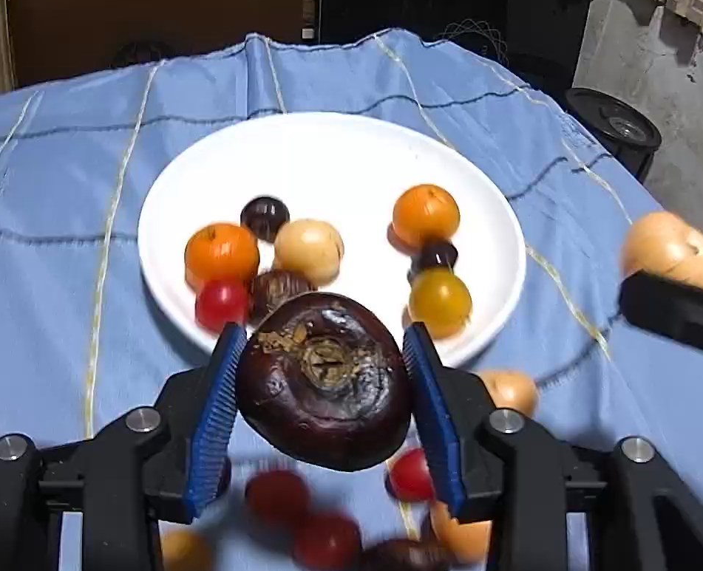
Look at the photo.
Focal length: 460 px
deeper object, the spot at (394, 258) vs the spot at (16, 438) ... The spot at (394, 258).
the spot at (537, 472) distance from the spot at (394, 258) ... 25.2 centimetres.
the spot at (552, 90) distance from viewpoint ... 146.3 centimetres.
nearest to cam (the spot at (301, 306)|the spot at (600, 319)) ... The spot at (301, 306).
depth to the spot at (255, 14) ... 107.2 centimetres.
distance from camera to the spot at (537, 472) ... 7.0 centimetres.
